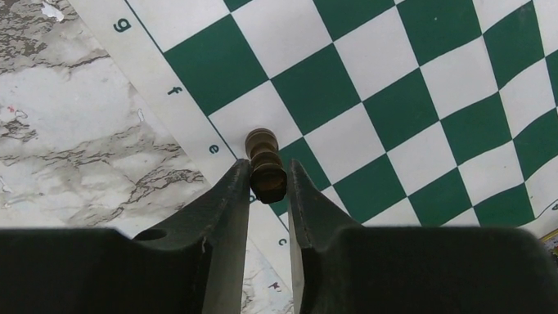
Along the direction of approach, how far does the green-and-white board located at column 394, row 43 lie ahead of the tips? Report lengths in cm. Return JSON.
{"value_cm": 6.9}
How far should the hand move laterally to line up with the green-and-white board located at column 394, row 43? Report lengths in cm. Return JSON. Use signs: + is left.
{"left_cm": -6.5}
